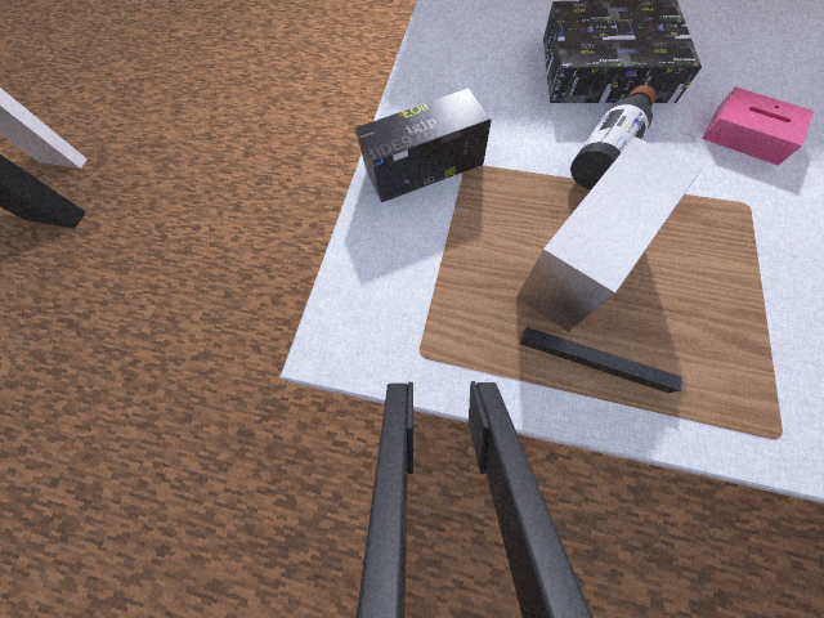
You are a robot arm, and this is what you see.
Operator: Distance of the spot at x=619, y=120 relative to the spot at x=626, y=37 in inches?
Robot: 6.0
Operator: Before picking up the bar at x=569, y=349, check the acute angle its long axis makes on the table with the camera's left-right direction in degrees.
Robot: 21
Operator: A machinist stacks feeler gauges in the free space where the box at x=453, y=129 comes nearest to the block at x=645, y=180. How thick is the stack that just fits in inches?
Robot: 5.2
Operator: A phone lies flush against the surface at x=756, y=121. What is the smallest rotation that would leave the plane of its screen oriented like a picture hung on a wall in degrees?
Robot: 89
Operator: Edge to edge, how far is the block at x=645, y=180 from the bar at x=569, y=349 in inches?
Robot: 0.6
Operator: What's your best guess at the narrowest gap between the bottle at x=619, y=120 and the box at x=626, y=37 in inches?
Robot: 0.7
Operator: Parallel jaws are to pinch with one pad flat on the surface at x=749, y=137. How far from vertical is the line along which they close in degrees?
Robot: 89
